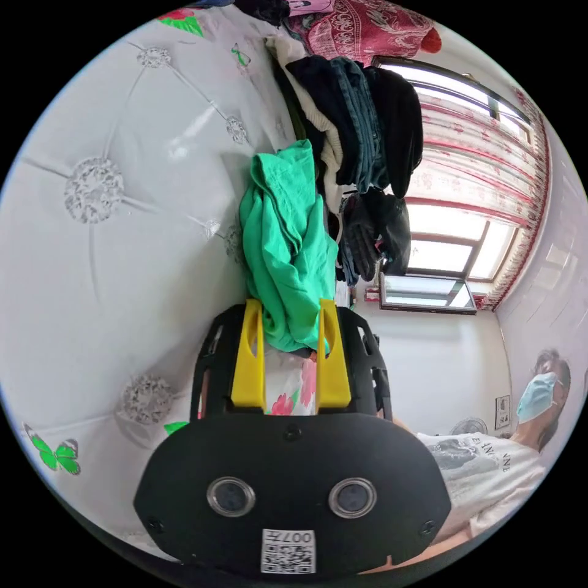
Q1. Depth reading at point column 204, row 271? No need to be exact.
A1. 12 centimeters

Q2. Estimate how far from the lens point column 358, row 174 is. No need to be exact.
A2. 37 centimeters

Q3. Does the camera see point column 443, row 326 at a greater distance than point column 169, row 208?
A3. Yes

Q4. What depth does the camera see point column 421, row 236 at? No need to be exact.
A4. 183 centimeters

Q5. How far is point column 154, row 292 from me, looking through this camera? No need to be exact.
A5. 8 centimeters

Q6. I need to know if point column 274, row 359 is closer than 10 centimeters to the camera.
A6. No

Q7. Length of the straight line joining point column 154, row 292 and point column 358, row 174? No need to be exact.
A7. 49 centimeters

